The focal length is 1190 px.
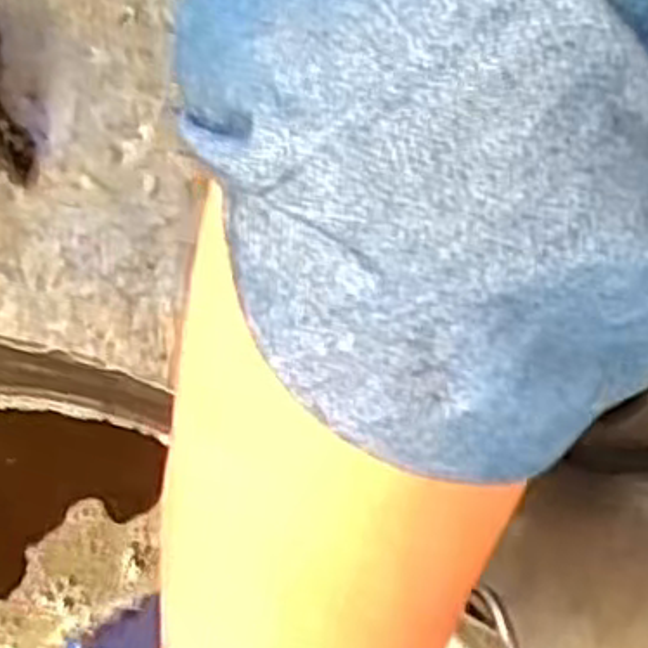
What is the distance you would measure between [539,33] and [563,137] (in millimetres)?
14

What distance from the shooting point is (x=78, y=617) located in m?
0.451

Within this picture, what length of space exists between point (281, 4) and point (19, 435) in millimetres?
345

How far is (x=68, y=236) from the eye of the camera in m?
0.806

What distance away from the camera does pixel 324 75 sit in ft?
0.514

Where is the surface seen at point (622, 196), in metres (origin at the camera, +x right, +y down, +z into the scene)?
(0.040, -0.017, 0.156)

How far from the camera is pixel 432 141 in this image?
0.501 feet

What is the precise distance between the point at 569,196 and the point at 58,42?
759mm

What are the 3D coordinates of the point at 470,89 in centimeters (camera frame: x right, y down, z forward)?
(1.8, -2.9, 14.9)

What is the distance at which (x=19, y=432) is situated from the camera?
18.77 inches

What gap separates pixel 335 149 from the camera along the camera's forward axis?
15.6 cm

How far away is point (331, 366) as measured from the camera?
0.593 ft

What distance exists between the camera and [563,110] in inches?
5.84

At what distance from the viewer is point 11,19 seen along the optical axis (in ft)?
2.820

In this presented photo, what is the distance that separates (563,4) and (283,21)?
0.039m

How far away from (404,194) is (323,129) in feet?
0.045

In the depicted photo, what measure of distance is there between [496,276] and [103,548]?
334 millimetres

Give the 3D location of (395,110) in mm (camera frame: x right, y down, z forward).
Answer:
(9, -28, 153)
